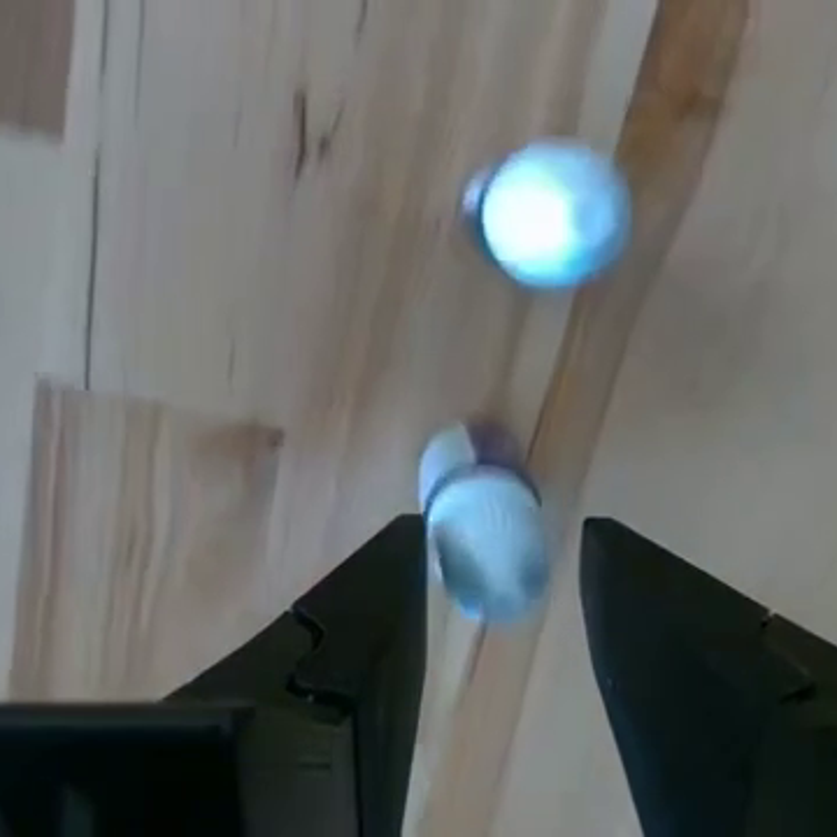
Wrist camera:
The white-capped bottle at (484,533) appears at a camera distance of 11 cm.
